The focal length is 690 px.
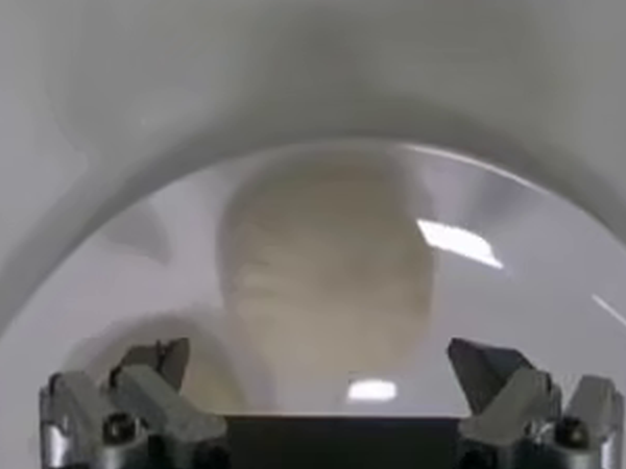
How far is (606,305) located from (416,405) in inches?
3.44

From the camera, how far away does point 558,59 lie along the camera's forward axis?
0.987ft

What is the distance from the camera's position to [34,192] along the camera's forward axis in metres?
0.272

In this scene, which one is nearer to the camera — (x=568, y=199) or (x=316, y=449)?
(x=316, y=449)

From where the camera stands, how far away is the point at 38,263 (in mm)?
272

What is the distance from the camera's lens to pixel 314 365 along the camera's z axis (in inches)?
11.02

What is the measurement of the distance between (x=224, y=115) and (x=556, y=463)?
7.33 inches

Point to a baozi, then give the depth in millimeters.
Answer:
(324, 263), 273 millimeters

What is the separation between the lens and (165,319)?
0.870 feet

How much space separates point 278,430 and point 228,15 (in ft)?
0.605

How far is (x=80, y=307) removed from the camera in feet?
0.832

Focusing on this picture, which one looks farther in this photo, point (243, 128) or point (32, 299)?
point (243, 128)

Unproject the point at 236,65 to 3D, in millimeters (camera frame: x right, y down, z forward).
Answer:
(-32, -71, 282)

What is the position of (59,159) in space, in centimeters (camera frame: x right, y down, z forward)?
(-10.3, -3.1, 27.3)

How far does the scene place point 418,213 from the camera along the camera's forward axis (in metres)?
0.273

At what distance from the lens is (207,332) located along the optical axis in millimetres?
270

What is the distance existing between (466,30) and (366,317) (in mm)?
132

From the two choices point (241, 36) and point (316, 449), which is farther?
point (241, 36)
